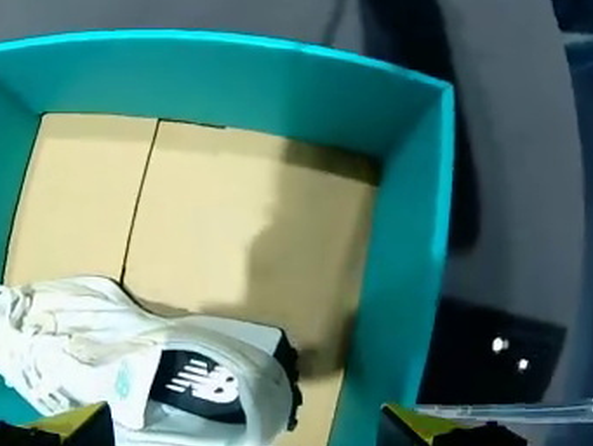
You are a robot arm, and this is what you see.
Q: Estimate the distance between the camera and the spot at column 284, row 380. Answer in mm.
A: 223
Q: From the camera's point of view, is the spot at column 131, row 335 more than 270 millimetres away? Return a boolean.
A: false
Q: Kindly provide the distance between the spot at column 383, row 300 and the spot at column 357, row 4. Answer in mm.
A: 337
